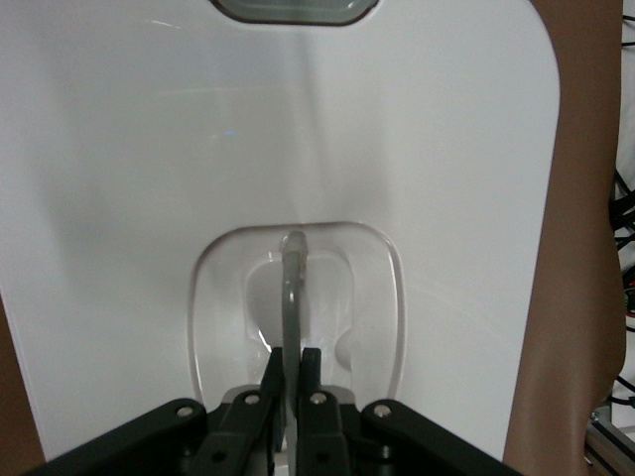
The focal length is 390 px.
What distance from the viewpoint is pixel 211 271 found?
307 millimetres

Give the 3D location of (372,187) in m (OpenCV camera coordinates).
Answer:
(0.046, -0.048, 0.342)

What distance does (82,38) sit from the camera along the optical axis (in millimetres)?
272

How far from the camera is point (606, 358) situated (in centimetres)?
46.1

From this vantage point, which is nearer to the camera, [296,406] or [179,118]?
[296,406]

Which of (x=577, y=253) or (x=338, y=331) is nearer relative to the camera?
(x=338, y=331)

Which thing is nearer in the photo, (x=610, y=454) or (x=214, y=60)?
(x=214, y=60)

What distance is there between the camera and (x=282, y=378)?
138 mm

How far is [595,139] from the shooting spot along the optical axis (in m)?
0.42

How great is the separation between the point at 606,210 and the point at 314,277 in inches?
14.29

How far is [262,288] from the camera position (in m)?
0.28

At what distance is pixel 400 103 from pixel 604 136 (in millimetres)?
265

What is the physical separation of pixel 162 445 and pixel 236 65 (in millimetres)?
265

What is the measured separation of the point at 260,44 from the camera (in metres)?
0.28

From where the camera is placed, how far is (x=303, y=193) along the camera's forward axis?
32.2cm

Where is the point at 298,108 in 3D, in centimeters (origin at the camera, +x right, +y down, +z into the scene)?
(-1.8, -10.6, 30.4)

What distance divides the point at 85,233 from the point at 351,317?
22.3 cm

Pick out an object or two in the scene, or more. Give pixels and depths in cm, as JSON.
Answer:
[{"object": "grey handle", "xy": [293, 288], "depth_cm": 18.3}]
